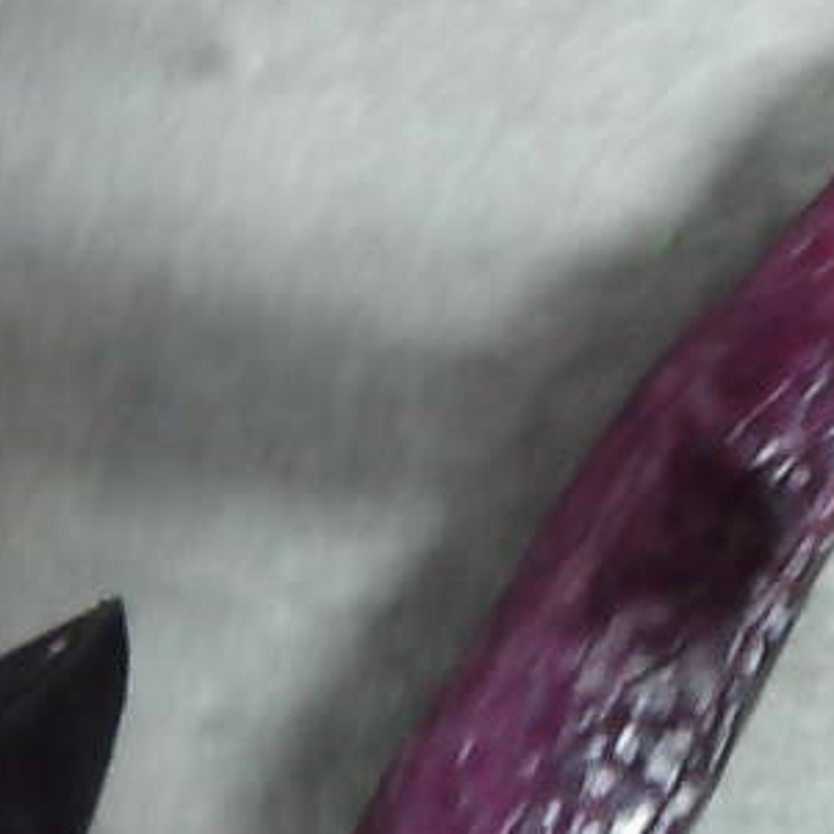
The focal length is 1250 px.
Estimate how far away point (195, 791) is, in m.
0.19
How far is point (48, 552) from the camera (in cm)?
19.0
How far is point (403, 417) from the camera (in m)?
0.19
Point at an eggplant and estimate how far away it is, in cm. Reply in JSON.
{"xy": [688, 608], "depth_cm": 16.1}
